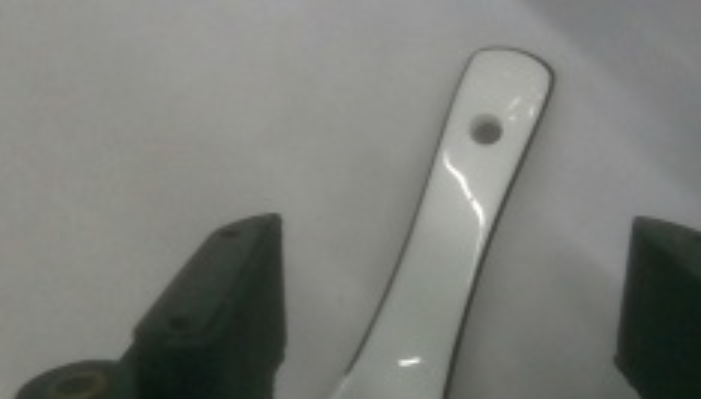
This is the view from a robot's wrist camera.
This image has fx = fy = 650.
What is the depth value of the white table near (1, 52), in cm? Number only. 15.8
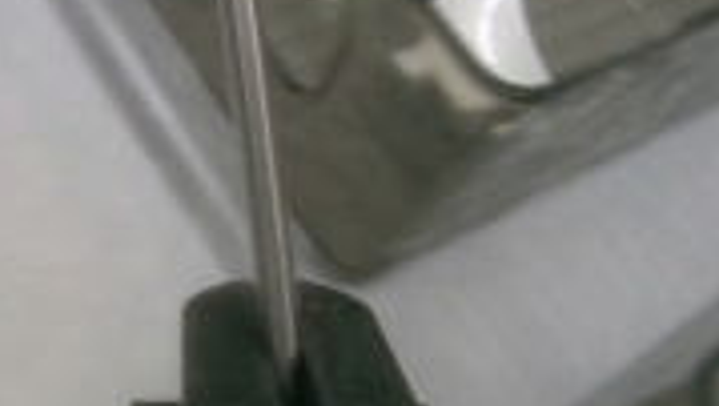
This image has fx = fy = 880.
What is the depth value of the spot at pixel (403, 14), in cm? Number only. 16.4
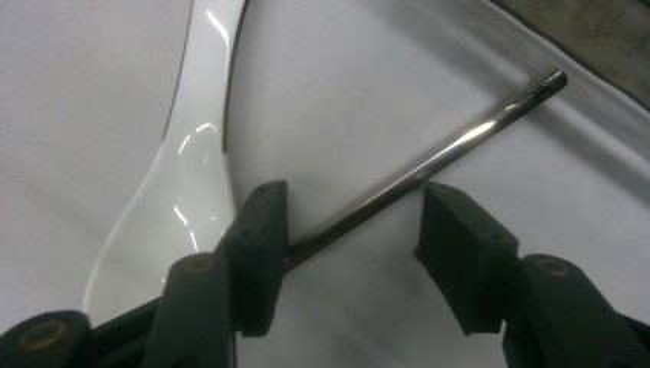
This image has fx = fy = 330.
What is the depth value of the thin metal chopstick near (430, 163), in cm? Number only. 10.8
